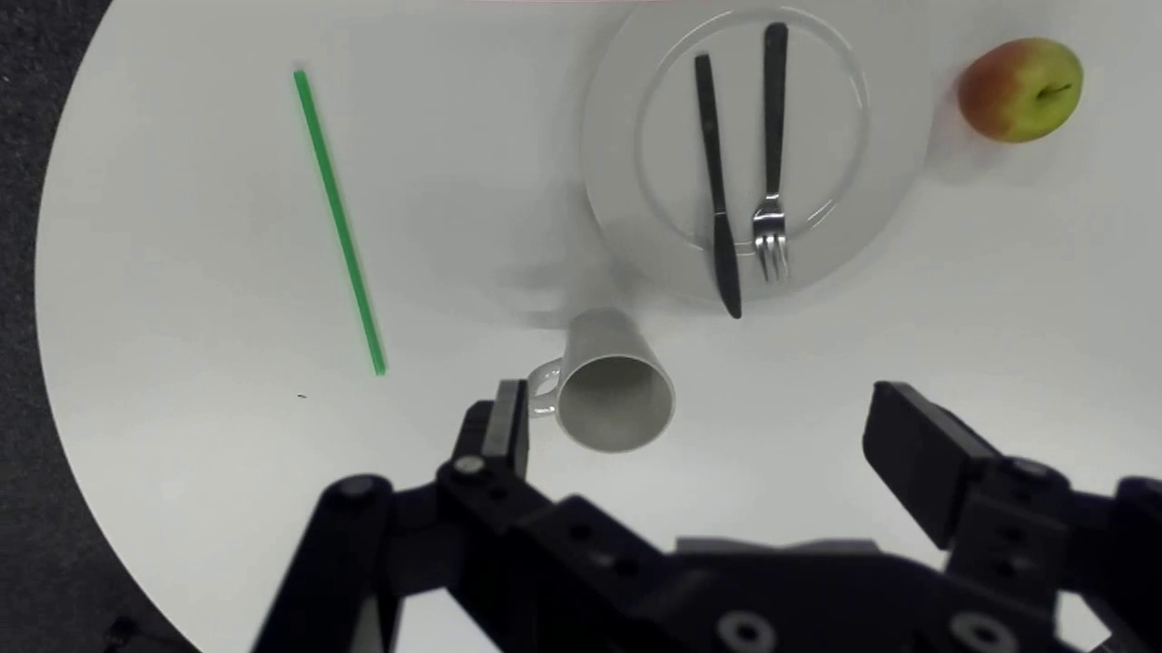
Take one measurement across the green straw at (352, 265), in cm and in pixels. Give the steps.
Real span ≈ 25.0 cm
Opposite edges: (298, 70), (382, 374)
Span in the image = sqrt((382 - 298)^2 + (374 - 70)^2) = 315 px
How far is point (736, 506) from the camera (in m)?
0.627
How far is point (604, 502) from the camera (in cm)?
62.0
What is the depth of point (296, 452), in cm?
58.5
